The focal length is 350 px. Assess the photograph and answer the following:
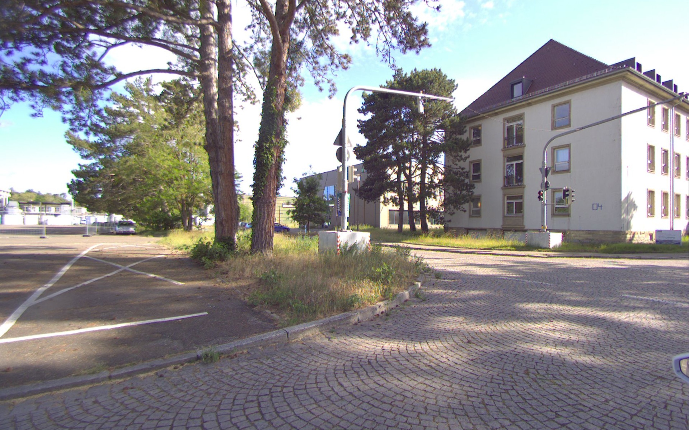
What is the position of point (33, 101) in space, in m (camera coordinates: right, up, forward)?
(-8.40, 2.99, 9.46)

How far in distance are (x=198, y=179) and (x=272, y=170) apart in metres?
31.7

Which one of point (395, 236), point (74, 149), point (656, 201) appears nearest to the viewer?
point (395, 236)

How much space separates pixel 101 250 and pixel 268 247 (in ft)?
23.1

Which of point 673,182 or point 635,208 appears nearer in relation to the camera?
point 635,208

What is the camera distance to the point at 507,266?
11.9m

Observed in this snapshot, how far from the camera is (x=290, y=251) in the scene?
37.0 feet

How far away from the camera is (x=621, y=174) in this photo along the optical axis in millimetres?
25991

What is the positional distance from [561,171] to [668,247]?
9.58 meters

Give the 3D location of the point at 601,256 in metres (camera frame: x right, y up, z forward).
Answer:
(11.36, -1.68, 15.77)

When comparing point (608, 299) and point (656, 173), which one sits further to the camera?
point (656, 173)

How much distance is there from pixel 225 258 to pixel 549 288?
329 inches

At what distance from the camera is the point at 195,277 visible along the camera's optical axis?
8.16 m

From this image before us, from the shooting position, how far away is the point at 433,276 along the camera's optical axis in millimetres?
9589

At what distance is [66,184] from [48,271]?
36.9 metres

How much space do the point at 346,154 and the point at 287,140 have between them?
9.19ft

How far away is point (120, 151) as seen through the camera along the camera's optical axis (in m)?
38.8

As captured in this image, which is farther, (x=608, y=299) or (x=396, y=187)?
(x=396, y=187)

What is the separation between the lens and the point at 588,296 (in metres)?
7.11

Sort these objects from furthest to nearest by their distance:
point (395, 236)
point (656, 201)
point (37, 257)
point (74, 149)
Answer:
point (74, 149) → point (656, 201) → point (395, 236) → point (37, 257)

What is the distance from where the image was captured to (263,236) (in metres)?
10.9

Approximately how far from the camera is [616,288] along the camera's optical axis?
315 inches

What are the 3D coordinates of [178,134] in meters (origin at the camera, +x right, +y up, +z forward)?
(-20.67, 9.75, 43.29)
